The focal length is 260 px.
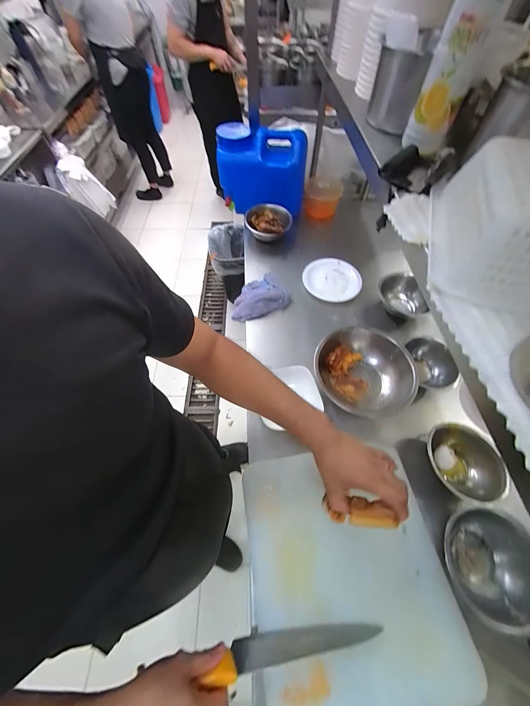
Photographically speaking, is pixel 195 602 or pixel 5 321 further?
pixel 195 602

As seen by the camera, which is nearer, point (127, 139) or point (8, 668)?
point (8, 668)

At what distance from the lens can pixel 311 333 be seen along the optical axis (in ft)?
2.689

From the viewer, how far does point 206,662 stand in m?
0.366

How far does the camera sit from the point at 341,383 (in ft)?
2.083

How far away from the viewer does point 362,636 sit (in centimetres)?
41.1

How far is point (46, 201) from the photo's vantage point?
201 millimetres

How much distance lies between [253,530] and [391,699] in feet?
0.971

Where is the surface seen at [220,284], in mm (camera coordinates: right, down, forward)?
(-348, -535, 2008)

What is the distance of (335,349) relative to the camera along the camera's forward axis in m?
0.668

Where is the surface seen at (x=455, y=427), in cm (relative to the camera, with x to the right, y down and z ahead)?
(42.2, 16.5, 57.0)

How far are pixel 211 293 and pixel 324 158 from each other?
1260 millimetres

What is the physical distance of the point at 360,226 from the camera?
3.607 feet

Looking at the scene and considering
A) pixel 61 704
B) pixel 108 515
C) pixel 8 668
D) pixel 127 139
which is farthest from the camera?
pixel 127 139

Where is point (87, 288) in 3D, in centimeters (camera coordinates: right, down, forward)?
(-14.2, -5.2, 20.6)

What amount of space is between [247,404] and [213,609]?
1244 millimetres

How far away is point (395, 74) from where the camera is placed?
0.419 meters

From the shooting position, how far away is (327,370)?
669mm

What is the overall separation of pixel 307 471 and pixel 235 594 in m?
1.075

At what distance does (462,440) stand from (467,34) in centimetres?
64.6

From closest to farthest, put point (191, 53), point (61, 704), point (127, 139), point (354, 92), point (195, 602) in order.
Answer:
point (61, 704) → point (354, 92) → point (195, 602) → point (191, 53) → point (127, 139)

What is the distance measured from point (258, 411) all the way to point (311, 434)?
10.0 cm

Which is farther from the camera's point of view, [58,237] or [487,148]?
[487,148]
